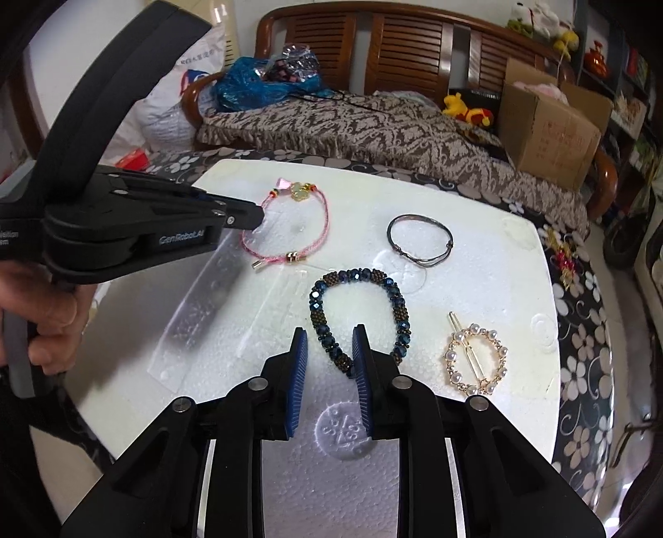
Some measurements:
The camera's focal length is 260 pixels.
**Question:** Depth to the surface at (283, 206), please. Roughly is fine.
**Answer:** Around 20cm

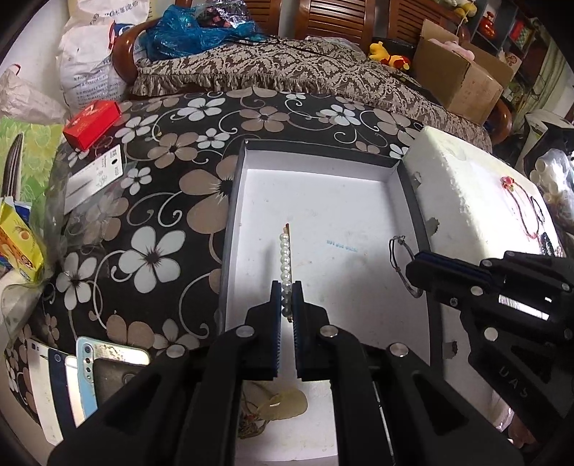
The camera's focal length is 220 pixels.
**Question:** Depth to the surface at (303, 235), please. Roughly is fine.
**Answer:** Around 20cm

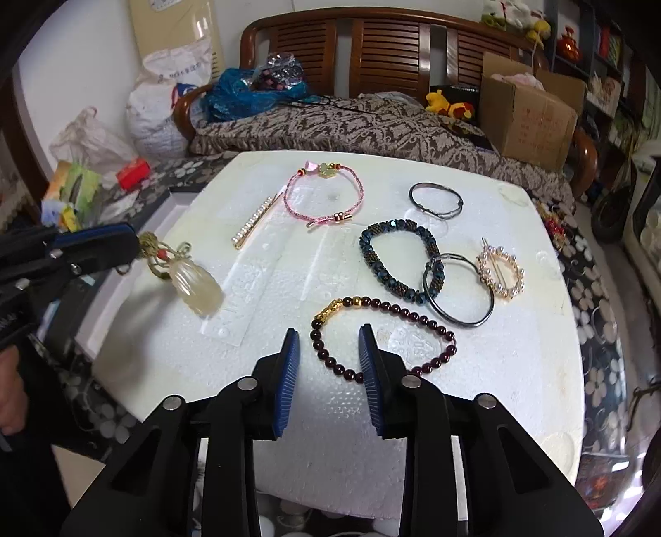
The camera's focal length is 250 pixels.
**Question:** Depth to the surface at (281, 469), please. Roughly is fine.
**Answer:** Around 9cm

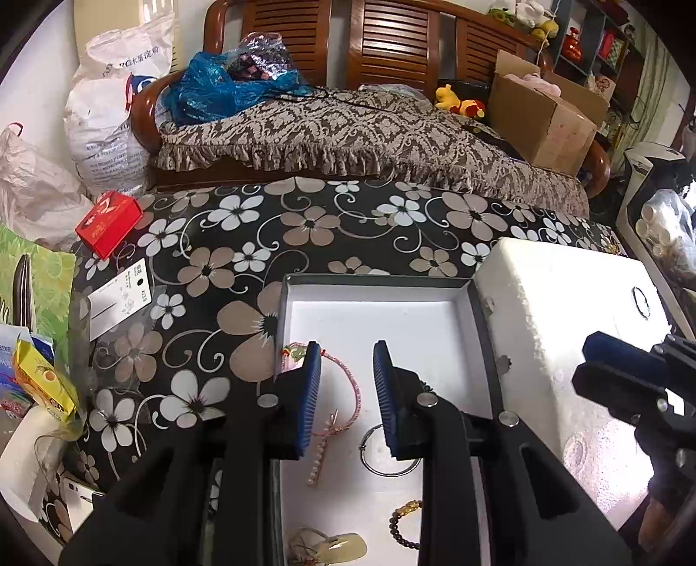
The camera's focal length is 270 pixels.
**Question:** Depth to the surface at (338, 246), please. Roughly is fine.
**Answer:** Around 29cm

